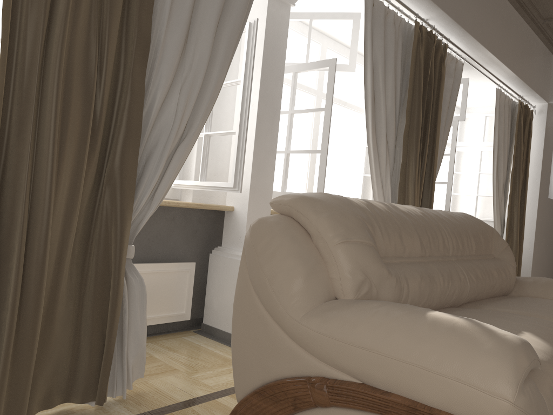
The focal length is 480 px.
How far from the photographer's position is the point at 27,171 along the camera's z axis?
1.50m

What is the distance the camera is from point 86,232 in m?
1.80

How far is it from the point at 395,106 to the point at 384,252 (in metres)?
1.71

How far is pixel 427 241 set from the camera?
210 centimetres

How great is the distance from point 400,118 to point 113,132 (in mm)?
2224

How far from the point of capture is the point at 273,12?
2881 millimetres

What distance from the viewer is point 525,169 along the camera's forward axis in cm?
534

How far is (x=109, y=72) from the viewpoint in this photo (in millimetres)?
1715

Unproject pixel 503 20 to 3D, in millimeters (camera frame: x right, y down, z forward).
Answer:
(1998, -1645, 4223)

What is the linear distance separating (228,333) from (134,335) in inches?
37.6

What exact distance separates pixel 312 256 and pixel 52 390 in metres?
1.05

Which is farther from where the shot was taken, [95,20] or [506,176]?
[506,176]

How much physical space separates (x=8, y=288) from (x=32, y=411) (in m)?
0.47

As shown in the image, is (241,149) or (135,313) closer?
(135,313)

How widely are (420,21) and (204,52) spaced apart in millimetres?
1981

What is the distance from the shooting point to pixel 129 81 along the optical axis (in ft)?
5.79

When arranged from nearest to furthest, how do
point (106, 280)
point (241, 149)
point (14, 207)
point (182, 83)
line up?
1. point (14, 207)
2. point (106, 280)
3. point (182, 83)
4. point (241, 149)

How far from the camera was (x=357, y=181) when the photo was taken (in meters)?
4.55

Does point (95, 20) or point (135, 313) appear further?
point (135, 313)

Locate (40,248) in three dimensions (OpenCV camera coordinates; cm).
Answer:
(-75, 13, 153)

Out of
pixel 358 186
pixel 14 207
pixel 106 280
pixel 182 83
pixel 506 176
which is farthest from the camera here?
pixel 506 176

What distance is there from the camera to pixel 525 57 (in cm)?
475

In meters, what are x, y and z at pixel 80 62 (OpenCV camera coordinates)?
(-0.67, -0.49, 1.63)
